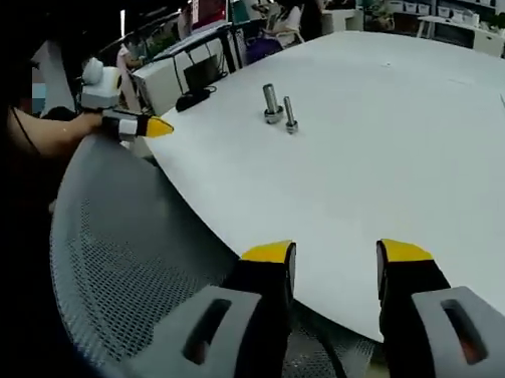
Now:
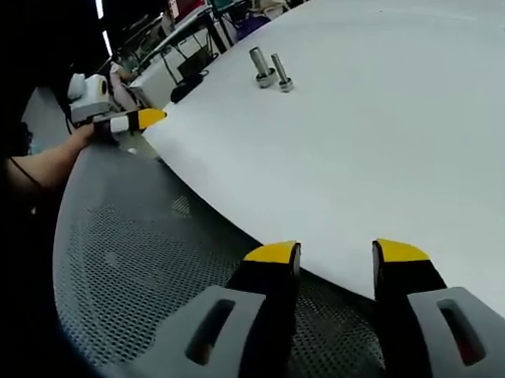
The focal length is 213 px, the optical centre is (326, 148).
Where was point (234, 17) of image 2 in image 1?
[247, 34]
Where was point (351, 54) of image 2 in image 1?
[355, 106]
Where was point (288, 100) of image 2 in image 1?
[292, 140]
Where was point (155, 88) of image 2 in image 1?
[158, 86]
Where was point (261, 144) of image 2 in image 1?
[262, 179]
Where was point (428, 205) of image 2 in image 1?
hidden
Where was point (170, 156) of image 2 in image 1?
[169, 166]
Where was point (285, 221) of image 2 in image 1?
hidden
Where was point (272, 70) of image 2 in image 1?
[281, 109]
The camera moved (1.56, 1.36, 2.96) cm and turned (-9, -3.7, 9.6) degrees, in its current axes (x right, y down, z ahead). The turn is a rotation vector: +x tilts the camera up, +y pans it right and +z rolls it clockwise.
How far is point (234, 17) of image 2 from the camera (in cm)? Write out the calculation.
In image 1: (247, 34)
Lens distortion: too large to triangulate
Depth by eye ≈ 204.2 cm
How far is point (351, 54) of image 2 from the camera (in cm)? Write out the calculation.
In image 1: (355, 106)
Lens distortion: too large to triangulate
Depth by eye ≈ 33.7 cm
